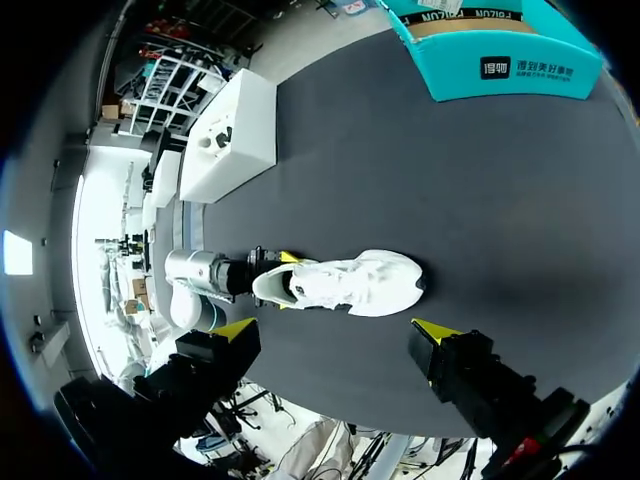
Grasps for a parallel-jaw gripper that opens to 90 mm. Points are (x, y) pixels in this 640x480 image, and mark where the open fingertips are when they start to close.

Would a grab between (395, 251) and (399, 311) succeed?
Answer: No

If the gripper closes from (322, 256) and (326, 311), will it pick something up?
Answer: Yes

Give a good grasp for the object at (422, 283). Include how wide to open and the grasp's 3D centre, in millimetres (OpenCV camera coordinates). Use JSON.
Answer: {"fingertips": [[328, 255], [332, 311]], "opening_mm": 90, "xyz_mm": [-7, 60, 324]}

